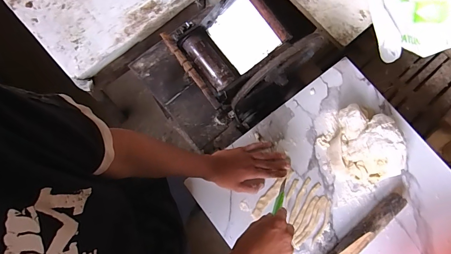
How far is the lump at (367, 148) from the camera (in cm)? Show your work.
Edge pixels: (363, 107), (363, 184)
True size ≈ 16.4 cm
Apparent size = 184 - 107 = 77 px
Focal length ≈ 300 px
Depth = focal length * true size / apparent size = 300 * 16.4 / 77 = 63.9 cm
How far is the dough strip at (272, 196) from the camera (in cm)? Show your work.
Edge pixels: (291, 170), (252, 216)
True size ≈ 13.1 cm
Apparent size = sqrt((291 - 252)^2 + (216 - 170)^2) = 60 px
Depth = focal length * true size / apparent size = 300 * 13.1 / 60 = 65.5 cm
